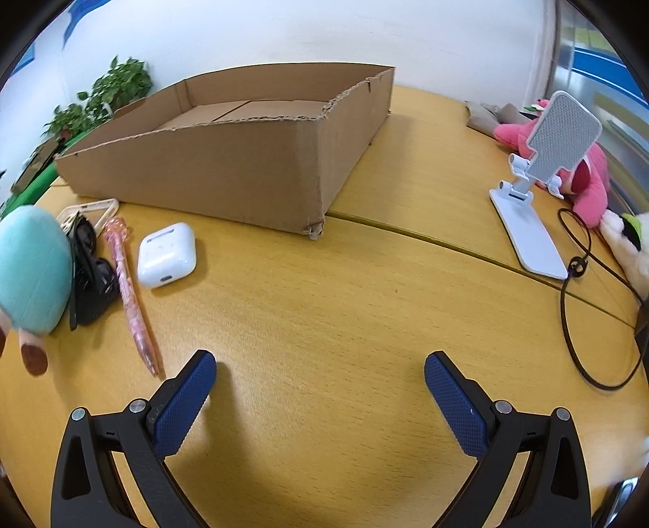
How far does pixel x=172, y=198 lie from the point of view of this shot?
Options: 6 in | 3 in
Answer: 6 in
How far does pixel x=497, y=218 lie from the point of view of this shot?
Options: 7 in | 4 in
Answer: 7 in
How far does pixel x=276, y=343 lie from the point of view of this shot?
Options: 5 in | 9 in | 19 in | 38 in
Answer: 5 in
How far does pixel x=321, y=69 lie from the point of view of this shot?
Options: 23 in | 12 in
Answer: 12 in
